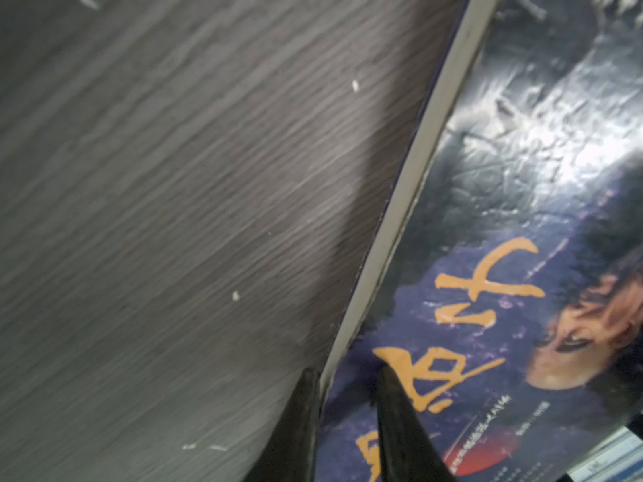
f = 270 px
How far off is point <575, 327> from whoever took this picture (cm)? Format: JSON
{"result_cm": 8}

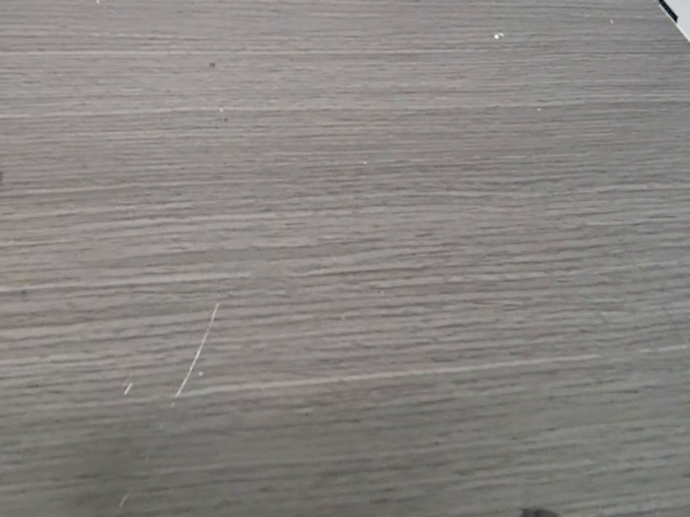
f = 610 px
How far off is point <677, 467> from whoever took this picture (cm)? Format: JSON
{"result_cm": 19}

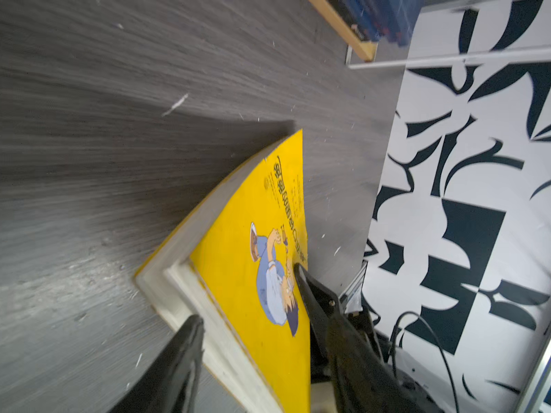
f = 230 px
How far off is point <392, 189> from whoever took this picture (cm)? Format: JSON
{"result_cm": 76}

